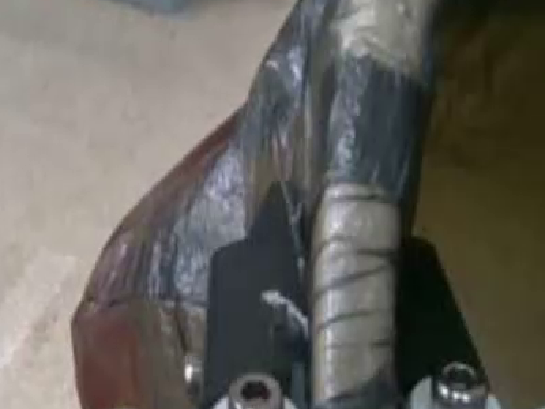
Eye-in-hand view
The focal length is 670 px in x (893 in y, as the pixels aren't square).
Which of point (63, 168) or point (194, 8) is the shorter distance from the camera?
Point (63, 168).

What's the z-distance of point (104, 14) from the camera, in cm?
92.7 cm.

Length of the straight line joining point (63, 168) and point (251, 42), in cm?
27.2 cm.

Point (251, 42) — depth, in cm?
87.0 cm.

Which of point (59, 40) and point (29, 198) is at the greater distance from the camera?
Point (59, 40).

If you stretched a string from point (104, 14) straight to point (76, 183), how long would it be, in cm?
26.6 cm.

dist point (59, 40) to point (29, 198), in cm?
24.0 cm.

